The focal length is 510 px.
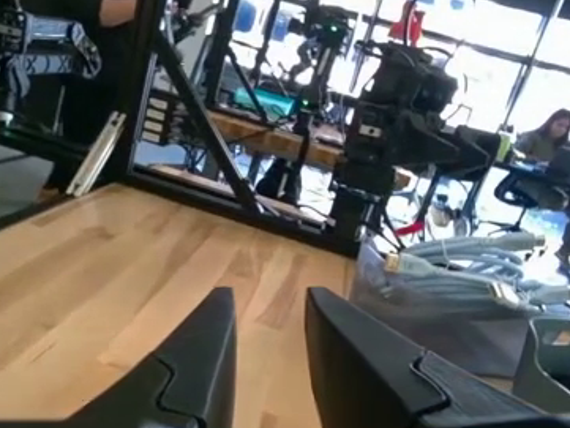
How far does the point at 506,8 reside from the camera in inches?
176.00

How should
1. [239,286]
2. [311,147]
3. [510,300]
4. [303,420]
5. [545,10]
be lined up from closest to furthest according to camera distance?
[303,420] → [510,300] → [239,286] → [311,147] → [545,10]

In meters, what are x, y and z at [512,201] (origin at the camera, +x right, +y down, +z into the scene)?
(1.900, -0.103, 4.532)

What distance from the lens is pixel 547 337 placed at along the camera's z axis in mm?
521

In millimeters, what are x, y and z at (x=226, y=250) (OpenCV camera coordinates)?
(-77, 47, 657)

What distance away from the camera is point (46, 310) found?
1.341ft

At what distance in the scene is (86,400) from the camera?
0.326 m

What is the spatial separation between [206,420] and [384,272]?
1.501 feet

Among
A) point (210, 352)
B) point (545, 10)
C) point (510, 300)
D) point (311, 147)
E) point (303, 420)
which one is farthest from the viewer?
point (545, 10)

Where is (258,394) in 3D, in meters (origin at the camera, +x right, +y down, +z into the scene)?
(-0.021, 0.139, 0.393)

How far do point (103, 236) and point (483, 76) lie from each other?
4.616 m

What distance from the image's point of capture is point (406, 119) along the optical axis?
581 millimetres

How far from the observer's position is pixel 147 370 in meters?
0.069

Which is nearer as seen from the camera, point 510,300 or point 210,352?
point 210,352

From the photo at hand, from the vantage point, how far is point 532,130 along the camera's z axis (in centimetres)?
451.1

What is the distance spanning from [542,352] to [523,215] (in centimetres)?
438.8

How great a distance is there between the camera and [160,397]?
61 mm

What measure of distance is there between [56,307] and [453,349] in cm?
37.4

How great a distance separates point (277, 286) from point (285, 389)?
0.193 m

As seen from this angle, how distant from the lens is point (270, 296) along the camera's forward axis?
56.7 centimetres

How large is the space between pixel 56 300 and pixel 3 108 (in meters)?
0.537

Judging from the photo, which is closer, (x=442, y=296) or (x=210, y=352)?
(x=210, y=352)

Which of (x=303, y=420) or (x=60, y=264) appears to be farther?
(x=60, y=264)
